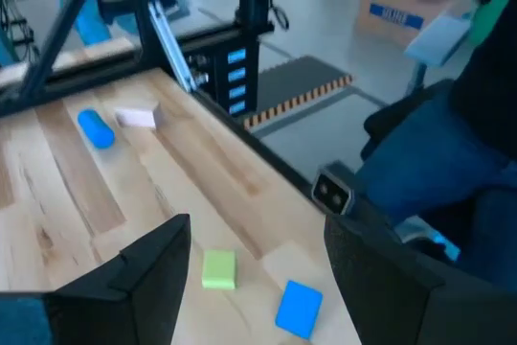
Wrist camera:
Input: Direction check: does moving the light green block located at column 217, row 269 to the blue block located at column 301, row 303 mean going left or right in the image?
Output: right
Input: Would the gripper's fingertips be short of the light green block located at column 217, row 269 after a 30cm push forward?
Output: no
